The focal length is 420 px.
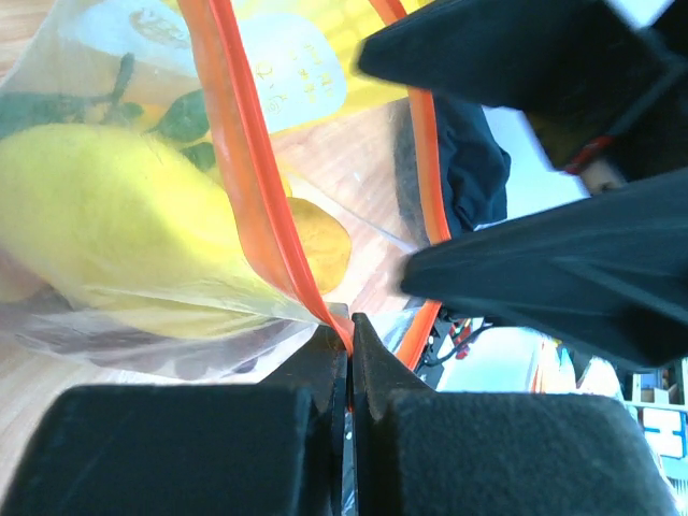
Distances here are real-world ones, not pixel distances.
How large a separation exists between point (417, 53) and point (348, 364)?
0.382 ft

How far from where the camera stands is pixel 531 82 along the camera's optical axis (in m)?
0.168

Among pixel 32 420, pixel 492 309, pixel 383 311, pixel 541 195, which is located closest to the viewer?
pixel 492 309

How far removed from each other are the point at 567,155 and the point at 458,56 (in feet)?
0.181

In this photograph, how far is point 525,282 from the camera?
99 millimetres

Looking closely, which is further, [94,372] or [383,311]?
[383,311]

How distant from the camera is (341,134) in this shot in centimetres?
51.0

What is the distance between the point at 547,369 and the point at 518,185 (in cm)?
43.2

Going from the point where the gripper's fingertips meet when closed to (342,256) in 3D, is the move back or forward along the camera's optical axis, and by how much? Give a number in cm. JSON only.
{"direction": "forward", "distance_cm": 7.3}

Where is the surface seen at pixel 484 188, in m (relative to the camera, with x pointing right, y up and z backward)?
(0.190, 0.104, -0.597)

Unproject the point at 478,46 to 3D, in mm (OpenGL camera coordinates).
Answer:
(47, 79, -153)

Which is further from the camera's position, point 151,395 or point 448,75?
point 448,75

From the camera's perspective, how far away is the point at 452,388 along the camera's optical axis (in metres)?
0.626

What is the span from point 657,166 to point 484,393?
0.147m

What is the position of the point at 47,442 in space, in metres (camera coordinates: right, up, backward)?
(-0.023, -0.014, -0.032)

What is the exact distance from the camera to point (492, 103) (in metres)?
0.175

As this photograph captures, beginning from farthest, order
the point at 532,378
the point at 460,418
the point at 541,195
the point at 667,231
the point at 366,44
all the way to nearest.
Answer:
the point at 532,378, the point at 541,195, the point at 366,44, the point at 667,231, the point at 460,418

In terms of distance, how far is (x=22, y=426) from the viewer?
247 mm

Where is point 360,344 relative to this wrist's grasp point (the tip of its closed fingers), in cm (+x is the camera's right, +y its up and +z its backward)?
(0.3, -0.2, 4.5)

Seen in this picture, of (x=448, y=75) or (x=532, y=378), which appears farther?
(x=532, y=378)

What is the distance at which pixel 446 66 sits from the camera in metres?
0.157

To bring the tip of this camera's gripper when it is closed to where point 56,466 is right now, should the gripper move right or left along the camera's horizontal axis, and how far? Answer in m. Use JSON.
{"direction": "left", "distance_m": 0.021}

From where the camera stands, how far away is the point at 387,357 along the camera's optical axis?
0.316 ft

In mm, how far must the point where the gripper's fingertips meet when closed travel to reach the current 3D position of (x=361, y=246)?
363

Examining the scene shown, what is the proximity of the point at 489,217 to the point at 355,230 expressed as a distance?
22.7 centimetres

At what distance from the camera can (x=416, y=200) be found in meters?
0.593

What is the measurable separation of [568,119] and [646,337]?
0.086 metres
